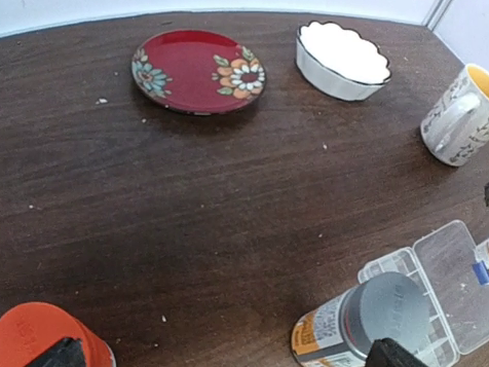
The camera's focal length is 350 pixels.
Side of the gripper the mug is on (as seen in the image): right
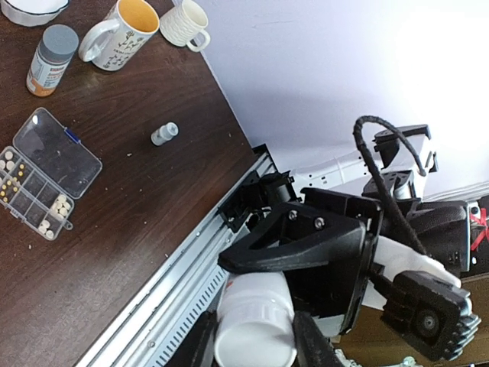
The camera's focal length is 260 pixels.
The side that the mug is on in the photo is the left.
